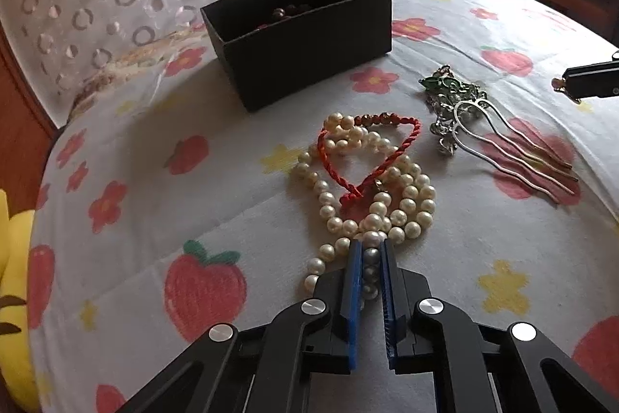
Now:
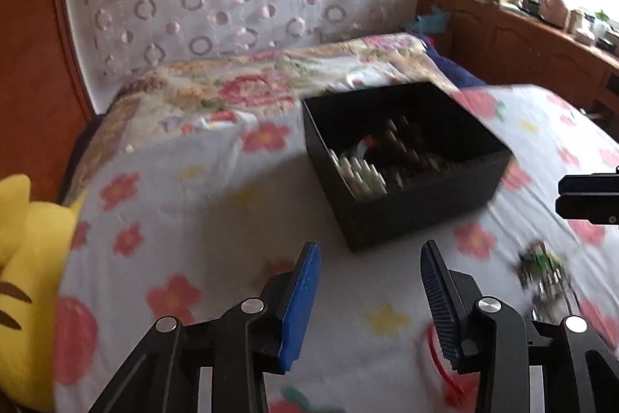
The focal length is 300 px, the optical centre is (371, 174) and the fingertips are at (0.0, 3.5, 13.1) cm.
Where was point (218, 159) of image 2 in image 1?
[146, 89]
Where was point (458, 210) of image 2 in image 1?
[352, 60]
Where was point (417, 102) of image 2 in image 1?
out of view
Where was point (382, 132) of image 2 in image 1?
[273, 16]
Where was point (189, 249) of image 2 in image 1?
[120, 159]
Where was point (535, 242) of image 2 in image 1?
[439, 70]
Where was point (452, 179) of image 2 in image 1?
[317, 13]
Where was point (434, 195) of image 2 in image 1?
[307, 36]
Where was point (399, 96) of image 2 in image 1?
out of view
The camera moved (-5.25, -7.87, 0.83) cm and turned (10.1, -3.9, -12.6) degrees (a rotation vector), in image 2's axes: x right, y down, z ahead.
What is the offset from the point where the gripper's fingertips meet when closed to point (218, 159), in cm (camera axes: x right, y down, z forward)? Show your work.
In image 1: (146, 89)
Lens distortion: too large to triangulate
Depth ≈ 26.7 cm
Right of the camera ≈ -15.0 cm
Down from the camera ≈ -1.4 cm
From the fingertips = (right, down, depth) − fingertips = (-15.0, -1.4, 26.7) − (0.0, 3.5, 13.1) = (-15.0, -4.9, 13.6) cm
Between the fingers? no
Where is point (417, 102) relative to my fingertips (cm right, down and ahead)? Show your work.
In image 1: out of view, so can't triangulate
Depth ≈ 28.8 cm
Right of the camera ≈ 4.5 cm
Down from the camera ≈ -7.1 cm
From the fingertips = (right, down, depth) − fingertips = (4.5, -7.1, 28.8) − (0.0, 3.5, 13.1) = (4.5, -10.6, 15.7) cm
Between the fingers? no
